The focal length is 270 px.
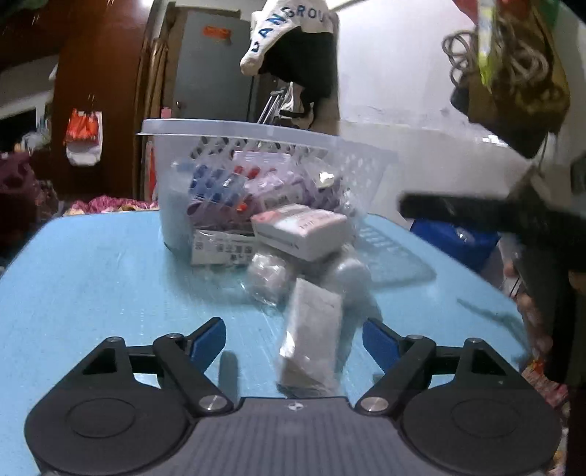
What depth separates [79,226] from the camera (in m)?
0.273

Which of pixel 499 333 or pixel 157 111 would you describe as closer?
pixel 499 333

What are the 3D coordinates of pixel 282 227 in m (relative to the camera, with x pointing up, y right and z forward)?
(0.023, -0.008, 0.195)

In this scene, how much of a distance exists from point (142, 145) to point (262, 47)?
1.680 metres

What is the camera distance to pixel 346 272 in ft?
0.643

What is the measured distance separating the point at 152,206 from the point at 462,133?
49.36 inches

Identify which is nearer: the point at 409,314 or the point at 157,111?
the point at 409,314

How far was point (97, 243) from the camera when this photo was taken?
0.246 metres

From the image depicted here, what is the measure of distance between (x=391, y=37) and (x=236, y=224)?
1140 mm

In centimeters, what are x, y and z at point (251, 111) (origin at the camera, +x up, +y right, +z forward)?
(152.0, -43.3, 248.2)

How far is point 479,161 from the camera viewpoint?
62.3 centimetres

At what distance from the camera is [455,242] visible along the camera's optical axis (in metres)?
0.600

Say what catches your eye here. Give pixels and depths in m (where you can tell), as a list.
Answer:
- clear plastic bag (267, 278)
- clear perforated plastic basket (172, 126)
- pale flat packet (311, 329)
- blue table (92, 271): 0.201 m

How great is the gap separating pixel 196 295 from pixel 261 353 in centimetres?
7.6

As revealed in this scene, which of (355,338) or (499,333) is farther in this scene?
(499,333)

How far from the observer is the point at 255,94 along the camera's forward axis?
2412 mm

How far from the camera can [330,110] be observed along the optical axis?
126.3cm

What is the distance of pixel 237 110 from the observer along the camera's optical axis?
7.886ft
